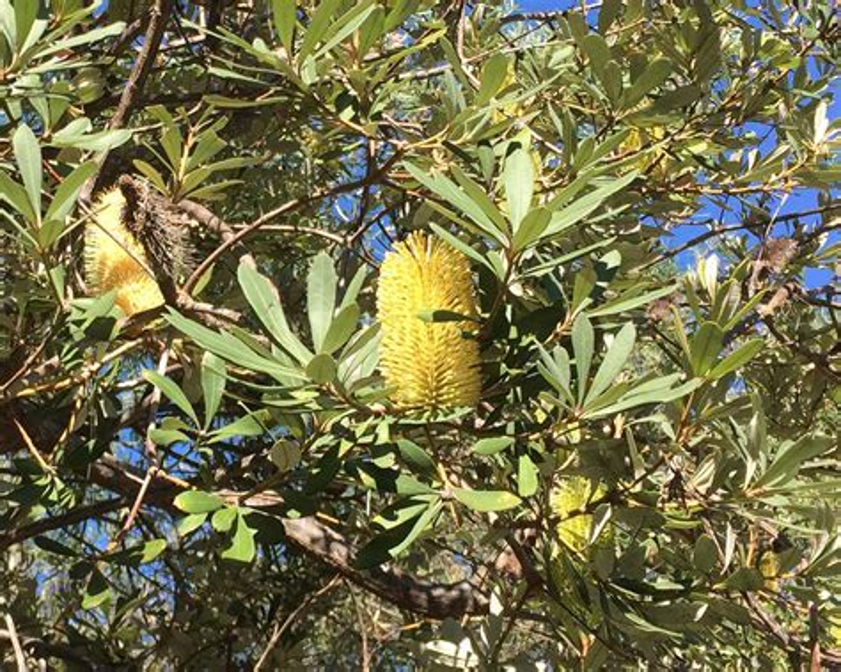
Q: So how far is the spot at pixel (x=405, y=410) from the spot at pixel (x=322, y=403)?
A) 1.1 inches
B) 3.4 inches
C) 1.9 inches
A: B
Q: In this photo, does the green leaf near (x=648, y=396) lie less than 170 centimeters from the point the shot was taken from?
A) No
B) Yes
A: B
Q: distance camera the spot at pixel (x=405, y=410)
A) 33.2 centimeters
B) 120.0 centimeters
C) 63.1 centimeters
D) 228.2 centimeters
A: B
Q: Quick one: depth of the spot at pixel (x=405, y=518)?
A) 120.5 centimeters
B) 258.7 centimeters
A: A
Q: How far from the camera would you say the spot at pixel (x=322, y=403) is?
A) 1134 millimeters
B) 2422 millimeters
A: A
